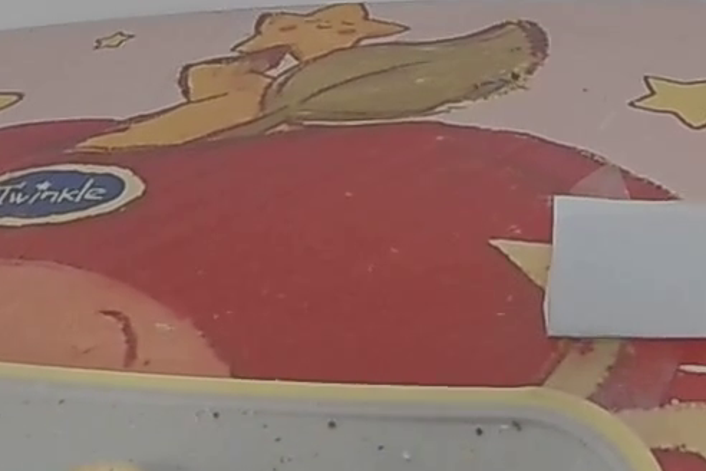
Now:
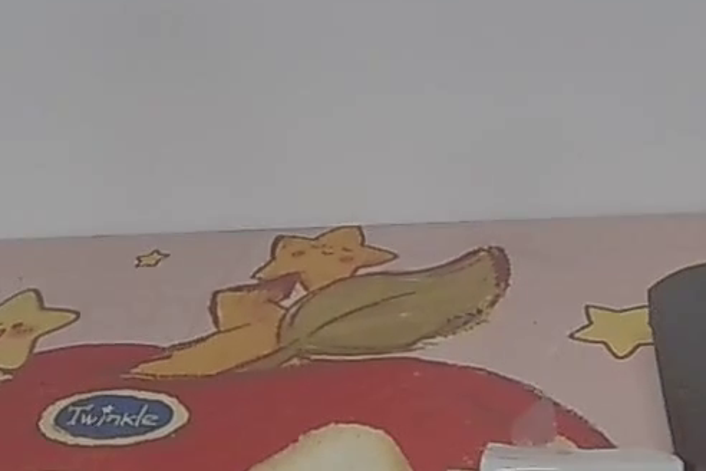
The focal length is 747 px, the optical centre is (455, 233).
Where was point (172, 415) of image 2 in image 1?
[124, 188]
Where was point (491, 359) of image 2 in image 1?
[534, 125]
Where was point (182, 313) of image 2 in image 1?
[146, 88]
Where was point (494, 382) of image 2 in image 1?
[541, 148]
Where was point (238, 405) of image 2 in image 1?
[209, 175]
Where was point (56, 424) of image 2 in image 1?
out of view
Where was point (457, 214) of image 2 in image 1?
out of view
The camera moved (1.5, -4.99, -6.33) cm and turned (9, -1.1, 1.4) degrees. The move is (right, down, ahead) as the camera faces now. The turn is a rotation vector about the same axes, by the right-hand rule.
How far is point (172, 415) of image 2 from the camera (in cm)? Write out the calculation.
Match in image 1: (124, 188)
Lens distortion: too large to triangulate
Estimated depth ≈ 28.5 cm
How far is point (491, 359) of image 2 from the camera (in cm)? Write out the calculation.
Match in image 1: (534, 125)
Lens distortion: small
Without the rotation = (534, 125) rotated by (-9, 1.1, -1.4) degrees = (546, 241)
Shift in y = 241 − 359 = -118 px
Pixels from centre = 241 − 233 = 8 px
Depth = (focal length × move down − pixels from centre × move ahead) / shift = (747 × (-4.99) − 8 × (-6.33)) / (-118) = (-3727.53 − (-50.64)) / (-118) = -3676.89 / (-118) = 31.2 cm
